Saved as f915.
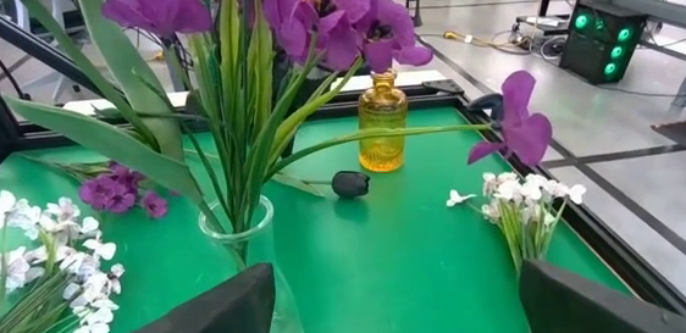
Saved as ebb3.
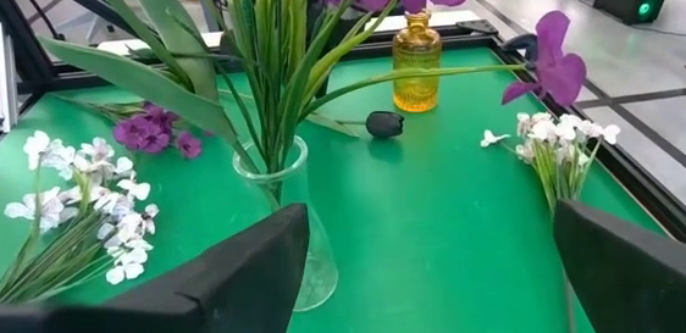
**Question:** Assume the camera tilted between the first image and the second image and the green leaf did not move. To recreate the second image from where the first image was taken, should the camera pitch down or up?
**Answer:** down

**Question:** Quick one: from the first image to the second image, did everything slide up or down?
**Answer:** up

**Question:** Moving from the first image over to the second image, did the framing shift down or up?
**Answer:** down

